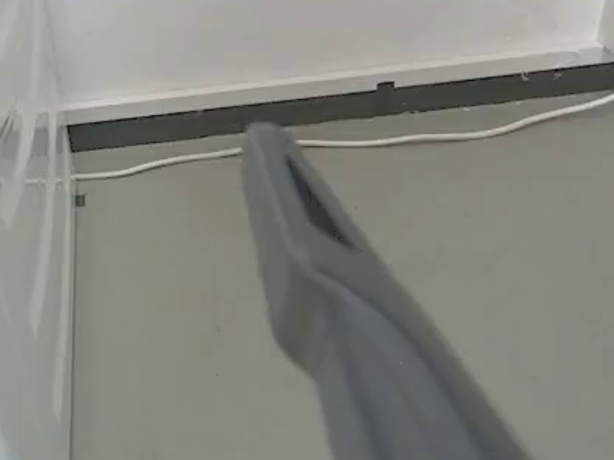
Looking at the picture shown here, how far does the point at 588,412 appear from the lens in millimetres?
683

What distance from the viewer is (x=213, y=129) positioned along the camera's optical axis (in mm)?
905

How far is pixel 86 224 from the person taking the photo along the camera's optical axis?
80.2 centimetres

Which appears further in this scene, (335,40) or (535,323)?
(335,40)

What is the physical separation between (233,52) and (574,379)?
456mm

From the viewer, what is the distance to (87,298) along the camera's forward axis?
2.383 ft

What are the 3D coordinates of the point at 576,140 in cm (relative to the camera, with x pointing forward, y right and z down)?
(93.4, 29.4, -10.7)

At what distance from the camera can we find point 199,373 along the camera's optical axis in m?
0.677

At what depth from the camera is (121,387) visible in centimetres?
65.8

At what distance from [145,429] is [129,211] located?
27.6 centimetres

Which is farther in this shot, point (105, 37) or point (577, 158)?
point (577, 158)

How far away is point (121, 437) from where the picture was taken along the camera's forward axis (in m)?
0.625

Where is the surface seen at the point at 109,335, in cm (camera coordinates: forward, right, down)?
(69.7, -18.5, 10.4)

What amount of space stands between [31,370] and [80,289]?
291mm

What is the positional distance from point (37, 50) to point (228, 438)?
14.82 inches

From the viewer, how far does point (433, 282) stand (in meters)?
0.769

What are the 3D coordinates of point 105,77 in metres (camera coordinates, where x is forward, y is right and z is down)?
(0.833, -0.233, -0.179)

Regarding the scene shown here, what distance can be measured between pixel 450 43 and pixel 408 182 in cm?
17.7

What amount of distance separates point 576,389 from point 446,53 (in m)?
0.400

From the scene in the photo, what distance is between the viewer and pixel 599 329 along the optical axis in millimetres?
745
